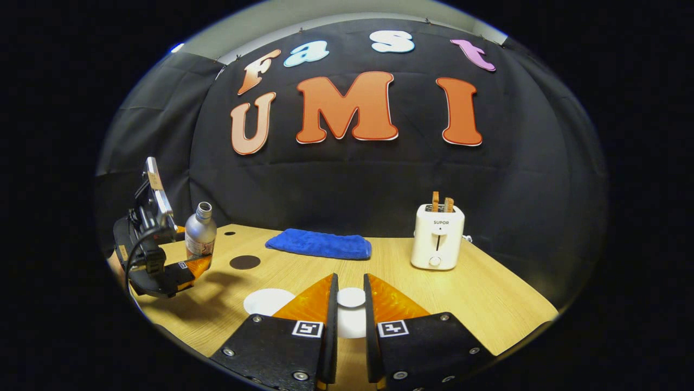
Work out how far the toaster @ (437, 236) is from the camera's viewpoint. 308 millimeters
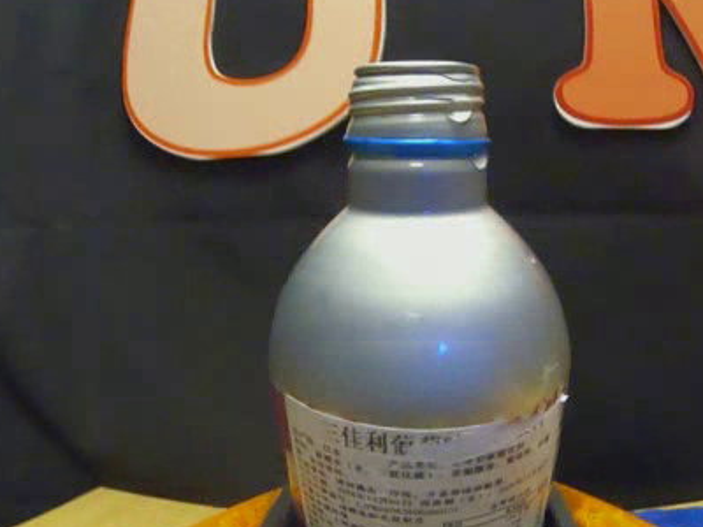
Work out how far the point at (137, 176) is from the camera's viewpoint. 498 millimeters
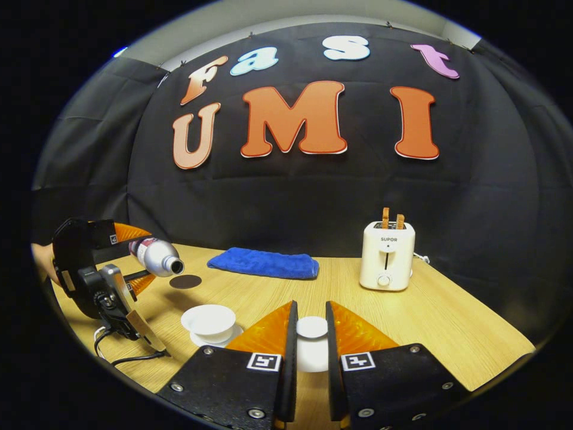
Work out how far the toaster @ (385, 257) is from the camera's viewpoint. 317 millimeters
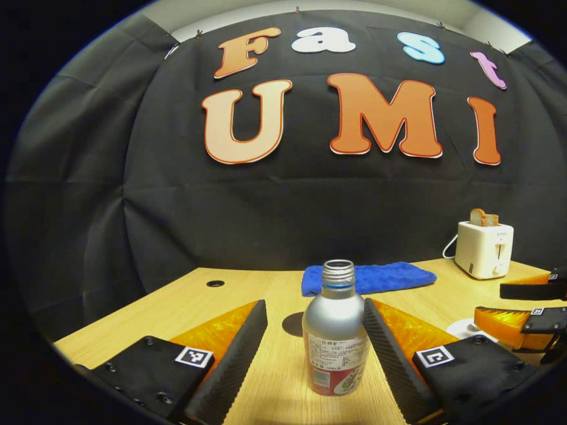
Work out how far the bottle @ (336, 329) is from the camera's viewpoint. 127 millimeters
